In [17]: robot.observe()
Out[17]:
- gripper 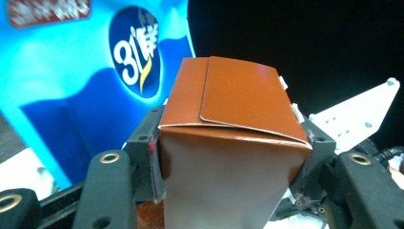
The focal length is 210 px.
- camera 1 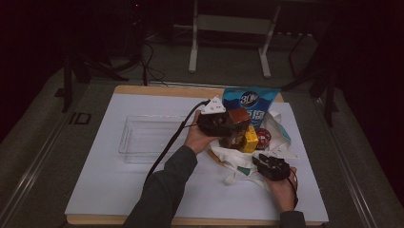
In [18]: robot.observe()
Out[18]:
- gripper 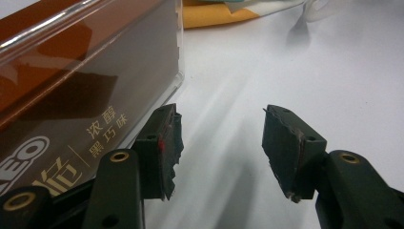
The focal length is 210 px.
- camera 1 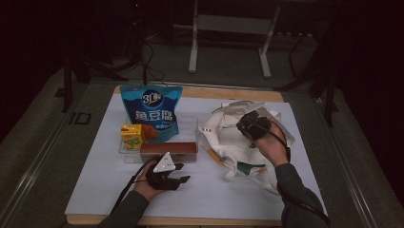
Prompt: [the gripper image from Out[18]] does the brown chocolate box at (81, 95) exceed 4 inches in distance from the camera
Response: No.

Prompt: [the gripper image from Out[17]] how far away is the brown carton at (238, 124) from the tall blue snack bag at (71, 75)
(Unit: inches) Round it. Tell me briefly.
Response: Just about 3 inches.

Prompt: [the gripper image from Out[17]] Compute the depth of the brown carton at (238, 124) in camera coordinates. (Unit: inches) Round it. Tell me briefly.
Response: Maybe 3 inches.

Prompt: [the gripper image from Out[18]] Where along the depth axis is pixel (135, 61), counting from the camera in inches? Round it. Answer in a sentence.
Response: It's about 4 inches away.

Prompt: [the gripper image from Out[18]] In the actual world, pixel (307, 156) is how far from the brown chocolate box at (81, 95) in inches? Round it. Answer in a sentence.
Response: My estimate is 3 inches.

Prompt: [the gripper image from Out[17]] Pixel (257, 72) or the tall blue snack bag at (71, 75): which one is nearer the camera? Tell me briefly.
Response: The tall blue snack bag at (71, 75), it seems.

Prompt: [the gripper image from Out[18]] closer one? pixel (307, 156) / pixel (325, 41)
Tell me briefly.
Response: Looks like pixel (307, 156).

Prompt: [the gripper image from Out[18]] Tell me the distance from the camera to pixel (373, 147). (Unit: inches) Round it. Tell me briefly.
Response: 5 inches from the camera.

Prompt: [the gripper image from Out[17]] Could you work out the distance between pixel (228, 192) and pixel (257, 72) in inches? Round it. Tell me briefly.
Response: approx 3 inches

